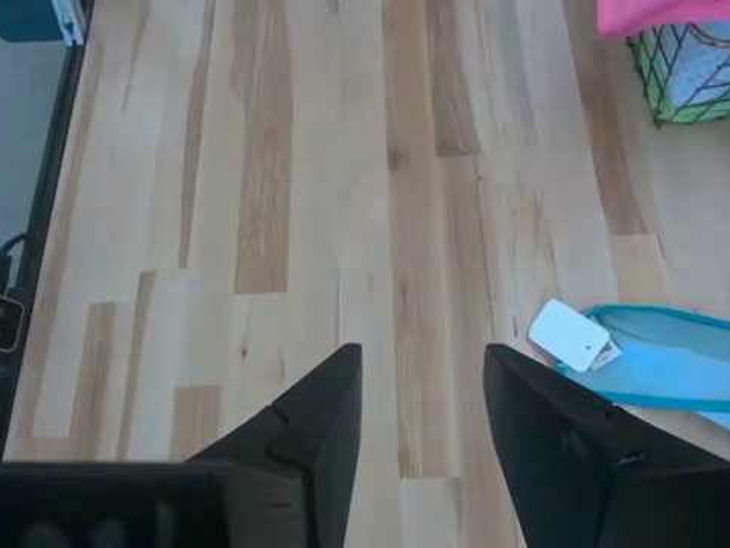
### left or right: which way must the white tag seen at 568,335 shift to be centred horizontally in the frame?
left

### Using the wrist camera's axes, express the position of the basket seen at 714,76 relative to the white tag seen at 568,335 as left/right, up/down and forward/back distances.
3.8 inches to the right, 7.2 inches up, 0.6 inches back

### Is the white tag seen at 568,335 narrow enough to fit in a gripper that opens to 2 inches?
yes

